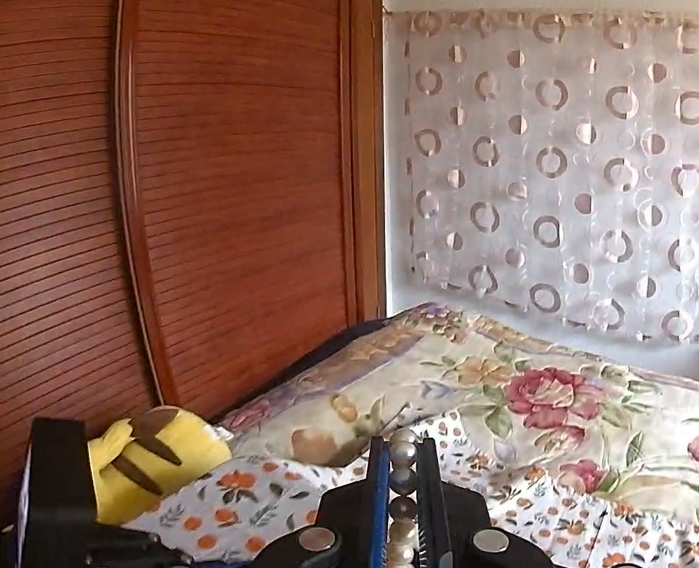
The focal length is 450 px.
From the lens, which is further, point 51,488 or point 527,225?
point 527,225

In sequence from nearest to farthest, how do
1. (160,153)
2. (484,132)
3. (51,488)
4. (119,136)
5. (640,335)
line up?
(51,488)
(119,136)
(160,153)
(640,335)
(484,132)

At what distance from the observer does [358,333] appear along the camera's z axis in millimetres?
1424

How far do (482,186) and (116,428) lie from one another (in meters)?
1.905

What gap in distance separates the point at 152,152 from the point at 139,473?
0.638 m

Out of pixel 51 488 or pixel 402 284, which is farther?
pixel 402 284

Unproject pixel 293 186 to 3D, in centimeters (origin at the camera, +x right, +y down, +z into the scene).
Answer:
(-15.8, -27.2, 122.0)

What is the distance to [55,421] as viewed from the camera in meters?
0.180

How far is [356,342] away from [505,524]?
74.4cm

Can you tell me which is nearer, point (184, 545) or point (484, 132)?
point (184, 545)

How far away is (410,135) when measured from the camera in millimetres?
2246

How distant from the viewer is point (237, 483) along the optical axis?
479 millimetres

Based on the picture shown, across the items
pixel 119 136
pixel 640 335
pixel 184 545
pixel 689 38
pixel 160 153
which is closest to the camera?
pixel 184 545

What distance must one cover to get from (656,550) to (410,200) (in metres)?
2.039

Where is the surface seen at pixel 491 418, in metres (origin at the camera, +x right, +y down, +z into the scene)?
(0.339, 0.319, 1.000)

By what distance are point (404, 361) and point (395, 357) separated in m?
0.028

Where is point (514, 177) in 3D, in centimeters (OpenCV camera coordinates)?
(75.5, -51.5, 195.8)

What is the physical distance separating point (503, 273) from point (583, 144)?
2.469 ft

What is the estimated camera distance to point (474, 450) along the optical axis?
888mm

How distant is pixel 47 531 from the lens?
118 mm

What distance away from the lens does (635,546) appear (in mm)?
551

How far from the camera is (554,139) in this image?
178.9 cm

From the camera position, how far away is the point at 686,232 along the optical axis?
58.75 inches
